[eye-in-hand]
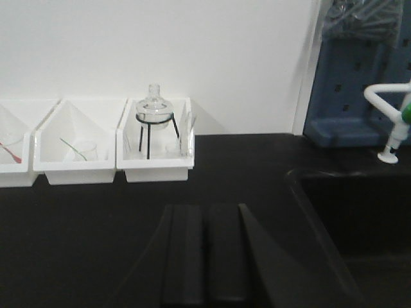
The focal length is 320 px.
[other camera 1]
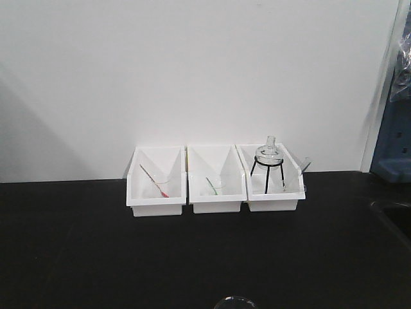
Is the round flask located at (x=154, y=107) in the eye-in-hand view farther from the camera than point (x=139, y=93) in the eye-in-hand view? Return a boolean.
false
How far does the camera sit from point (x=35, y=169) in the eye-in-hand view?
approximately 61.6 cm
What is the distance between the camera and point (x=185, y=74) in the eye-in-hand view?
approximately 78.7 cm
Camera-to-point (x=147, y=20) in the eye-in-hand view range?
approximately 71.4 cm
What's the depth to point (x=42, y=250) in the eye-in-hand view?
approximately 52.0 cm
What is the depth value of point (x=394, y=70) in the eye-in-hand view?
approximately 79.7 cm
